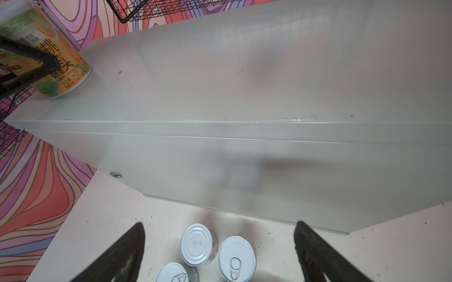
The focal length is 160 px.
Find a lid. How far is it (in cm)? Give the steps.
Location: (236, 254)
Opposite edges: (218, 259), (255, 259)
Span in the image = 255 - 218 = 37 px
True span ≈ 7.4 cm
Depth = focal length × true span / span in the image = 160 × 7.4 / 37 = 32.0 cm
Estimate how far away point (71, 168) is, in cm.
60.5
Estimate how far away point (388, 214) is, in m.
0.201
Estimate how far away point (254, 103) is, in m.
0.125
